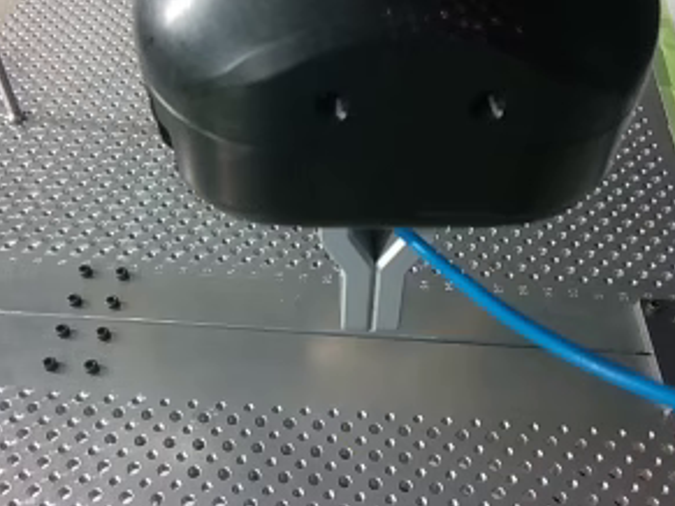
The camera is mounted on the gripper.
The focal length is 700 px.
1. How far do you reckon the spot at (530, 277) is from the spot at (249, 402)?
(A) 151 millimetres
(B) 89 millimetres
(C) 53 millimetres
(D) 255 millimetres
D
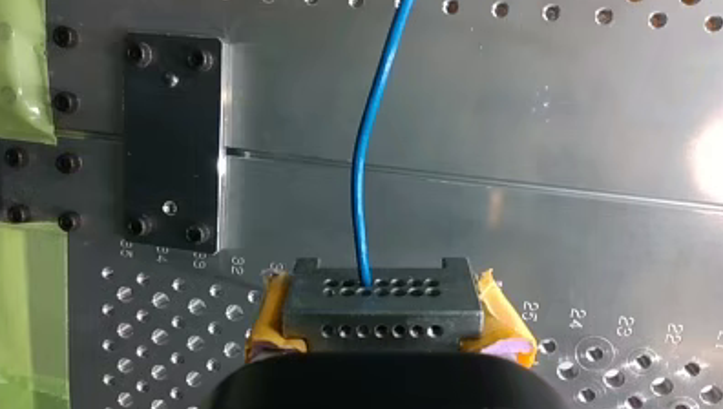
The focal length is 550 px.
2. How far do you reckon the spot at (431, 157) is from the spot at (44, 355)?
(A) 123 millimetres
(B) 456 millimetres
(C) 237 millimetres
C
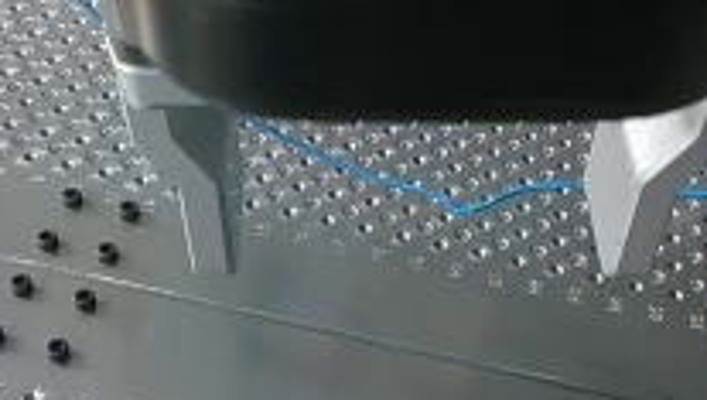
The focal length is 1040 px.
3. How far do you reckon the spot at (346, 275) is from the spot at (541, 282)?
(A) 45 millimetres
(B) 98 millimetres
B
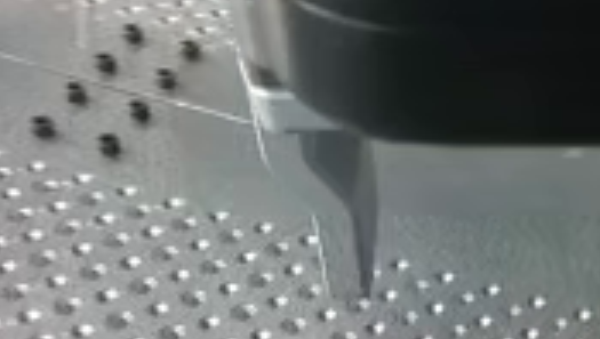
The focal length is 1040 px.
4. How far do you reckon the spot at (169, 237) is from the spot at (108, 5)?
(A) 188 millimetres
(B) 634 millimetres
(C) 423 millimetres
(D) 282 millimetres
A
